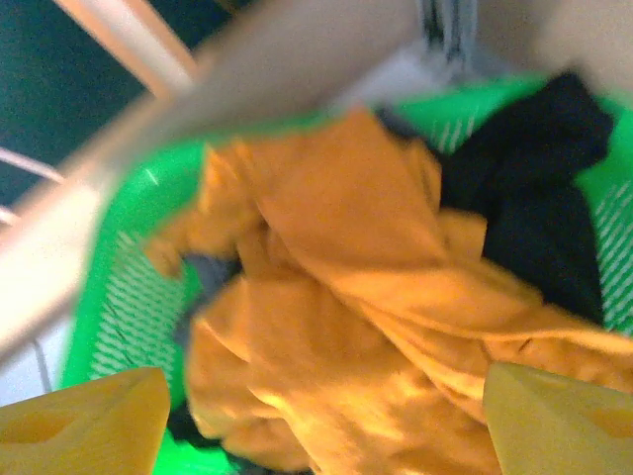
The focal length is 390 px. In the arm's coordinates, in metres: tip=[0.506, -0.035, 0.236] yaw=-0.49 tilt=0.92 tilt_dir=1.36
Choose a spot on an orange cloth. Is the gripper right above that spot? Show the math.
Orange cloth: pixel (339, 360)
Going straight down, the gripper lands at: (396, 396)
Gap right in the image ≈ -0.022 m
Gap up in the image ≈ 0.016 m
Image right, in the arm's axes = (cos(yaw), sin(yaw)) = (cos(-0.49), sin(-0.49)) = (0.882, -0.471)
Image up, in the arm's axes = (-sin(yaw), cos(yaw)) = (0.471, 0.882)
Move = gap right * image right + gap up * image up = -0.022 * (0.882, -0.471) + 0.016 * (0.471, 0.882) = (-0.012, 0.024) m
Target = tip + move = (0.506, -0.035) + (-0.012, 0.024) = (0.494, -0.011) m
Distance to move = sqrt((-0.012)^2 + 0.024^2) = 0.027 m
Lined up (within 0.02 m)? 0.027 >= 0.02, so no
